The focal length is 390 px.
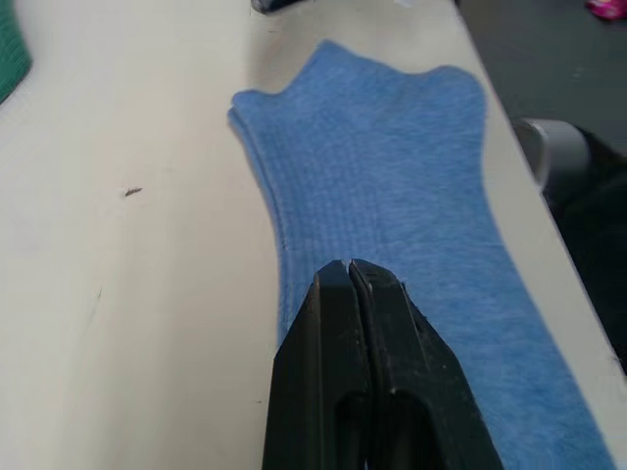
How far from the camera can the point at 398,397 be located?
0.182 ft

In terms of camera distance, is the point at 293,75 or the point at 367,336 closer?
the point at 367,336

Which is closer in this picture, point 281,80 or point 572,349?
point 572,349

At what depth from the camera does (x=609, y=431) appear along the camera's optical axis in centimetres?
10.6

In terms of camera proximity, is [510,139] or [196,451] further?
[510,139]

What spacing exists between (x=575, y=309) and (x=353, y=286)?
9.0cm

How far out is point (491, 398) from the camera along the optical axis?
3.98 inches

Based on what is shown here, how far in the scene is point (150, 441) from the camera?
0.345 feet

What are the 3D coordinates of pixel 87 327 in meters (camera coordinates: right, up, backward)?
(-0.072, -0.030, -0.123)

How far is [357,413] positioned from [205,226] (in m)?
0.099

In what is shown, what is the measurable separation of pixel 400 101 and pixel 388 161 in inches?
1.49

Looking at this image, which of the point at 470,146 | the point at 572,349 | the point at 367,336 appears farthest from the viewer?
the point at 470,146

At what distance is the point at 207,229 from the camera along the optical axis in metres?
0.139

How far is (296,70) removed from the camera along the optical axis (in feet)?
0.608

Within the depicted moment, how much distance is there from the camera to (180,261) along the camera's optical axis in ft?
0.437

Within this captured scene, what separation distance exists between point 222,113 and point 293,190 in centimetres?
6.2

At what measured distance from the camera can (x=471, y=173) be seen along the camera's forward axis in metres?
0.148

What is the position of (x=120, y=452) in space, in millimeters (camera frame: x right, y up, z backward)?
(-53, -60, -104)

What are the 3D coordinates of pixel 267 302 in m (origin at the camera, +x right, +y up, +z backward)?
(-0.014, -0.022, -0.122)

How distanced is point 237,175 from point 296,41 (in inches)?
3.65

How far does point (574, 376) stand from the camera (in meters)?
0.112

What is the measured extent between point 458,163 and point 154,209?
11.8 cm

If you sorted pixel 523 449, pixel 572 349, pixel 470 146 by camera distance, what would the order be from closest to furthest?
pixel 523 449 < pixel 572 349 < pixel 470 146
